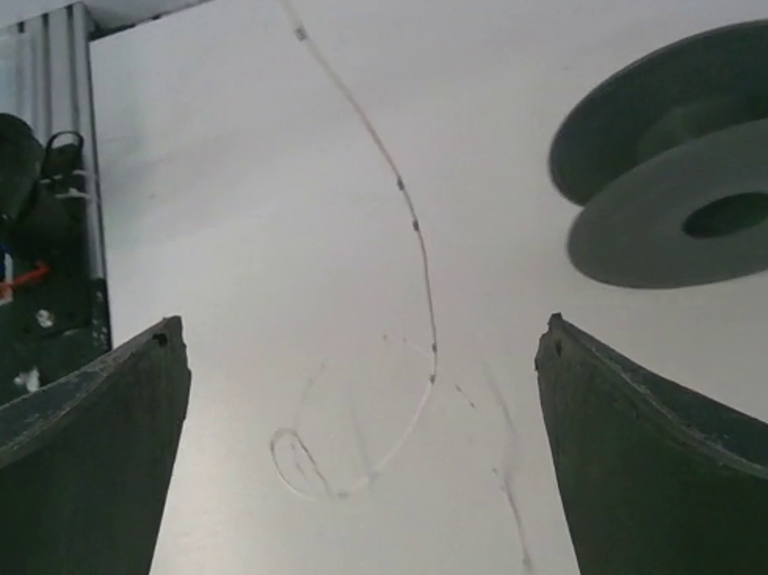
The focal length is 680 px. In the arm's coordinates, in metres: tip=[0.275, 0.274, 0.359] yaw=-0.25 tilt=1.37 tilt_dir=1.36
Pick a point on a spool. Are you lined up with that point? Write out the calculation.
Spool: pixel (728, 165)
Going straight down, the gripper lands at: (465, 515)
Error right in the picture ~ 0.162 m
Error up in the picture ~ 0.156 m
Picture right, in the arm's axes = (cos(yaw), sin(yaw)) = (cos(-0.25), sin(-0.25)) = (0.969, -0.247)
Picture up, in the arm's axes = (-sin(yaw), cos(yaw)) = (0.247, 0.969)
Move = error right * picture right + error up * picture up = 0.162 * (0.969, -0.247) + 0.156 * (0.247, 0.969) = (0.196, 0.111) m
Target = tip + move = (0.275, 0.274) + (0.196, 0.111) = (0.471, 0.385) m
Length of the move = sqrt(0.196**2 + 0.111**2) = 0.225 m
Lined up (within 0.02 m)? 0.225 >= 0.02, so no
